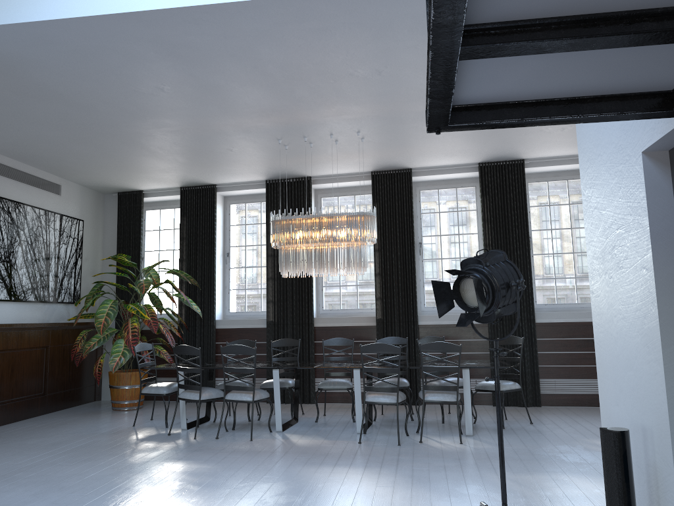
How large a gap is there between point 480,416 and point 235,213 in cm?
485

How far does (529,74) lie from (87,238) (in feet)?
28.0

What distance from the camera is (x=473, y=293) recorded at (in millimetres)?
3238

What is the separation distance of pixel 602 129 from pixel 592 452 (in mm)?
3245

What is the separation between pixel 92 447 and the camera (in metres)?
5.71

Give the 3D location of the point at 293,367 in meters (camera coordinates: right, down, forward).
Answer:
(-0.46, 1.46, 6.20)

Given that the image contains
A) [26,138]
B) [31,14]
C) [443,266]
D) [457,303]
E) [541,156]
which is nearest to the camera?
[457,303]

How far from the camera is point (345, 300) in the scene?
882 centimetres

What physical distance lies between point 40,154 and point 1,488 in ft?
14.1

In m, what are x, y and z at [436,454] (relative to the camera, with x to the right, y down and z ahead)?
(0.87, 1.97, 5.11)

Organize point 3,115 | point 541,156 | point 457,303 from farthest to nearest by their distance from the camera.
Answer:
point 541,156 → point 3,115 → point 457,303

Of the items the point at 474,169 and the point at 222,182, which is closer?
the point at 474,169

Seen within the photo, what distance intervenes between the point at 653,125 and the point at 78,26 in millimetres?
3766

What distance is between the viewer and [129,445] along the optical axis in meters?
5.76

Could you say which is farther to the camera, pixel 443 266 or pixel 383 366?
pixel 443 266

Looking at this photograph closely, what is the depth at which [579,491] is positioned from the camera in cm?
397

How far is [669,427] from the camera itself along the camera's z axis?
2.41 m

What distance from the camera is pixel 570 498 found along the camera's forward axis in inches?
151

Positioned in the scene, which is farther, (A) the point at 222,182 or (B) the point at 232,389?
(A) the point at 222,182

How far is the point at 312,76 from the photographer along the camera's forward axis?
5139mm

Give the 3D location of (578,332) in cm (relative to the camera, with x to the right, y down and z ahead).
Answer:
(317, 135, 764)

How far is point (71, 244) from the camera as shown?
8.63m

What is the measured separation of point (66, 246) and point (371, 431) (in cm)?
525
